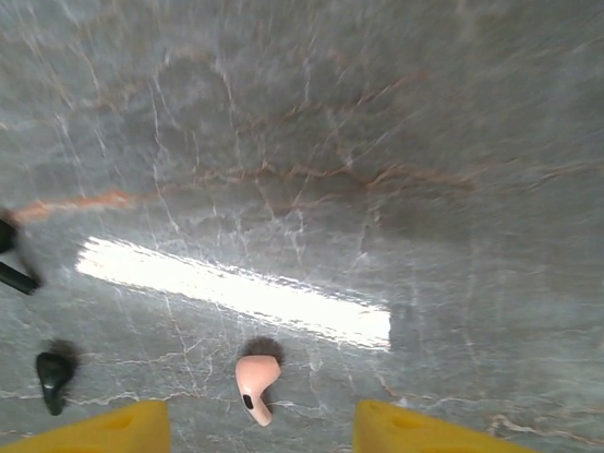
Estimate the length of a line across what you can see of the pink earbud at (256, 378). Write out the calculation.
Physical span ~ 2.1 cm
Opposite edges: (249, 412), (261, 355)
Apparent span = sqrt((261 - 249)**2 + (412 - 355)**2) = 58 px
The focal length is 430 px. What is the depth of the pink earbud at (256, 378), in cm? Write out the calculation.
Distance = focal length * physical span / apparent span = 430 * 2.1 / 58 = 15.6 cm
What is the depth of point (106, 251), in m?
0.16
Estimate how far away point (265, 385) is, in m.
0.15
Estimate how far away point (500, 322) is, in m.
0.14
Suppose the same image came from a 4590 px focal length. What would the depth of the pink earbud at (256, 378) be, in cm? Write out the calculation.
Distance = focal length * physical span / apparent span = 4590 * 2.1 / 58 = 166.2 cm
